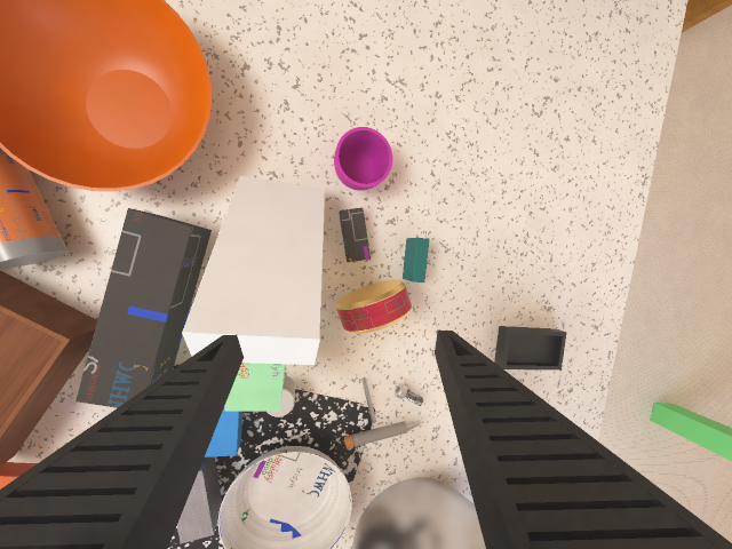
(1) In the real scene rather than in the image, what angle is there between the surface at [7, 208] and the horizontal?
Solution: 38°
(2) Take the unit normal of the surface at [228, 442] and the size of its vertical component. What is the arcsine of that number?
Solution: 90°
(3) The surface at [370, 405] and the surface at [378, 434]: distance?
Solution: 4 cm
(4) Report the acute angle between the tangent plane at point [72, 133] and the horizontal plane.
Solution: 37°
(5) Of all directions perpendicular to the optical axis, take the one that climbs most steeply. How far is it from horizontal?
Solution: 13°
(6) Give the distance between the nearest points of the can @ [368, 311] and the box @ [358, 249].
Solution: 3 cm
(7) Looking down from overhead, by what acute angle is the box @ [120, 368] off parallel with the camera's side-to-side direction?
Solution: 73°
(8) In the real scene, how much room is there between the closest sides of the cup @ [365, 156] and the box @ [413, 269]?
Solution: 8 cm
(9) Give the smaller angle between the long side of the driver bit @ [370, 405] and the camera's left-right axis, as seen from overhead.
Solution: 77°
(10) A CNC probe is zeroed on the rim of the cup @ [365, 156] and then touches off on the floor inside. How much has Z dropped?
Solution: 5 cm
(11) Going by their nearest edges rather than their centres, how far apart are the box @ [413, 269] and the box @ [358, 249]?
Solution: 5 cm
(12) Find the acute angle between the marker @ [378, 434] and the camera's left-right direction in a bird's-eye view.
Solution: 8°
